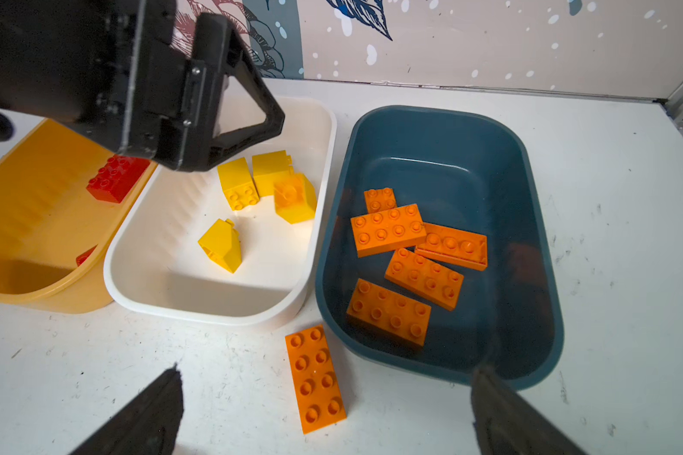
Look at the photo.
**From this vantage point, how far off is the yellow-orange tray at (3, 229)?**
11.4 inches

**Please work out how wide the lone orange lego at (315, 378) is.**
1.2 inches

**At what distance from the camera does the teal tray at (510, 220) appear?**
10.4 inches

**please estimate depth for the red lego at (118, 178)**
13.0 inches

